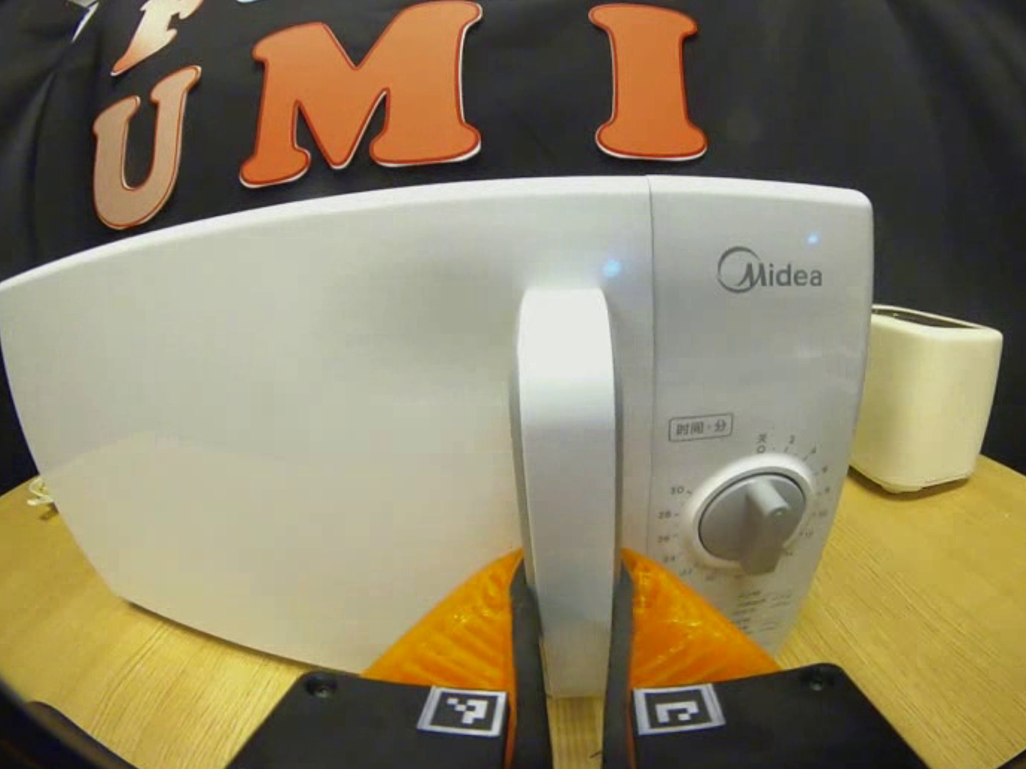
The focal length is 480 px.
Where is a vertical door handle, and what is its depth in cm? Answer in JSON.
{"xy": [565, 435], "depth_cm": 9.6}
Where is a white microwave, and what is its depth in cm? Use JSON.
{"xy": [306, 404], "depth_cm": 12.5}
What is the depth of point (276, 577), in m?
0.143
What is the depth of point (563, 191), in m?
0.113
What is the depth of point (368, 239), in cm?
11.5
